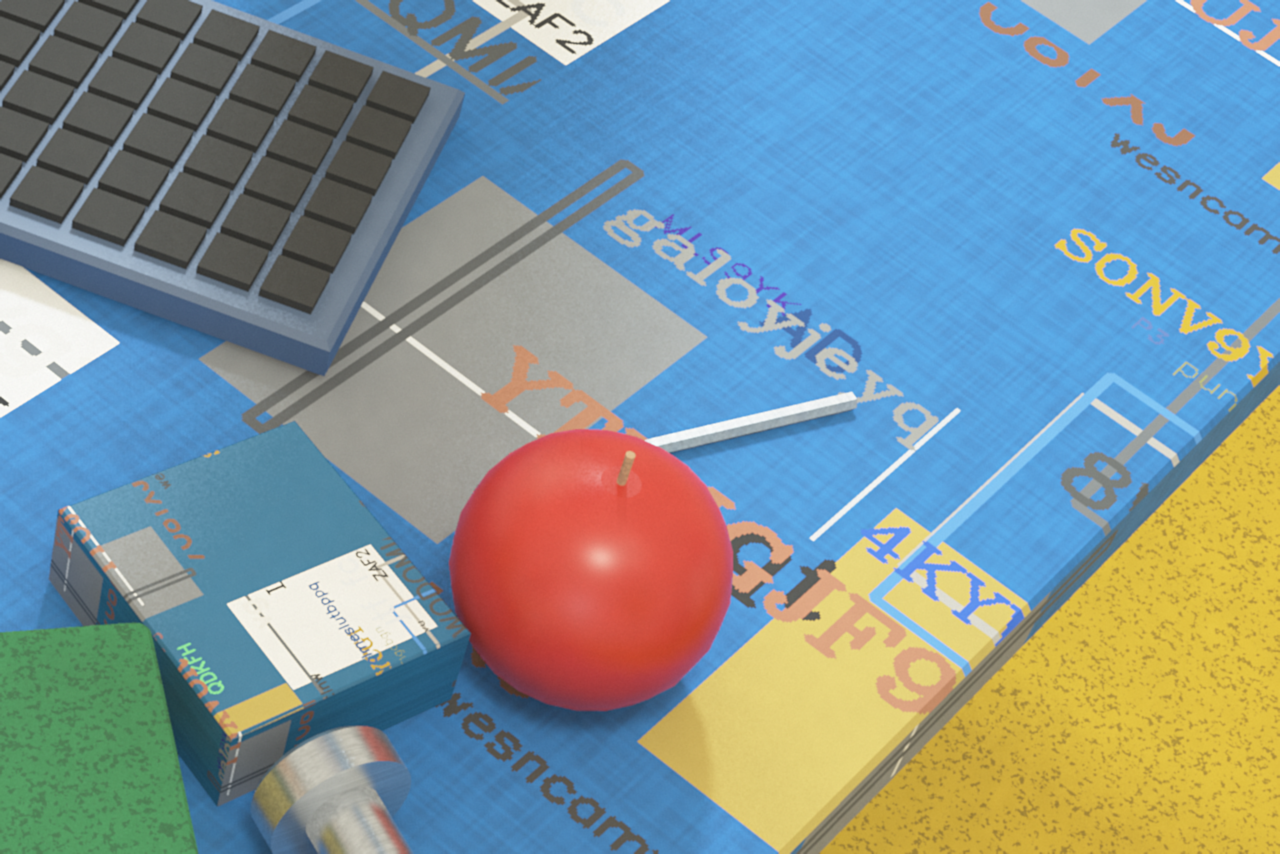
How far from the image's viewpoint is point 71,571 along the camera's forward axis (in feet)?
2.370

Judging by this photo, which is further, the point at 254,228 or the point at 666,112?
the point at 666,112

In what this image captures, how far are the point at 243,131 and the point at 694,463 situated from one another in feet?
0.557

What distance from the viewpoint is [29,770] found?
64.7 centimetres

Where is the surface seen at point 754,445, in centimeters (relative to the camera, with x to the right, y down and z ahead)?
(3.4, 0.5, 83.3)

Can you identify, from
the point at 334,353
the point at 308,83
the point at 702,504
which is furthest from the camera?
the point at 308,83

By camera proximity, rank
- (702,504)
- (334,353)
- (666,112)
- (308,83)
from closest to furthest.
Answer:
1. (702,504)
2. (334,353)
3. (308,83)
4. (666,112)

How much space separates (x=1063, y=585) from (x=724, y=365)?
0.120 m

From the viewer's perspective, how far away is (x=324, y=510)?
736 mm

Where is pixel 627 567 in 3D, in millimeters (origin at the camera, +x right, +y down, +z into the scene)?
(-3, 35, 702)

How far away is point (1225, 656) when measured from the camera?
2.011 meters

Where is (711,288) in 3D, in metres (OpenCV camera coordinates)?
(0.022, -0.043, 0.876)

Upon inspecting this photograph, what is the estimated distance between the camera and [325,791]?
67.2 cm

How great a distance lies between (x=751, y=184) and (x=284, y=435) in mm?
225

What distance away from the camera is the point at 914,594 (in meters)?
0.806

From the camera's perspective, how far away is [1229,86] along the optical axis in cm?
101.7

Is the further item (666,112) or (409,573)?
(666,112)

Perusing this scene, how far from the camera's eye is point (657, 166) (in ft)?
2.988

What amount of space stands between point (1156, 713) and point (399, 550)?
1.305 m

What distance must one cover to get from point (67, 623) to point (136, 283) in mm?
118

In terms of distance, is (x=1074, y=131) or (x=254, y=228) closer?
(x=254, y=228)

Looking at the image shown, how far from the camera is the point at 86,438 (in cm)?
77.3

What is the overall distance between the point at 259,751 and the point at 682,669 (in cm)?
11.0
